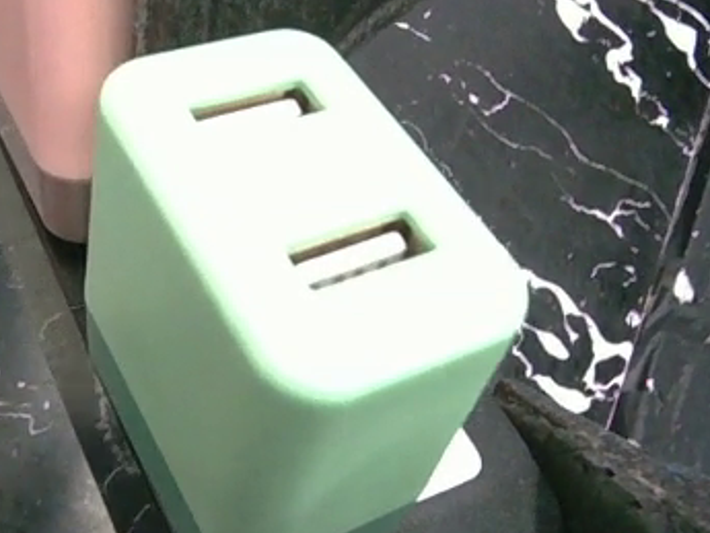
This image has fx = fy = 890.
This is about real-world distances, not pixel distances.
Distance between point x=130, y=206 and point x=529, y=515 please Roughly 6.4cm.
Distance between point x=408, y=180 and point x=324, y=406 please Roughly 2.2cm.
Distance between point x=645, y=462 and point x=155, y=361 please Roughly 6.2cm.
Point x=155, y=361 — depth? Roughly 8.3cm.
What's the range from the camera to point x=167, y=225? Roughly 7.2cm.
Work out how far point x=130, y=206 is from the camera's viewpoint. Roughly 7.7cm.
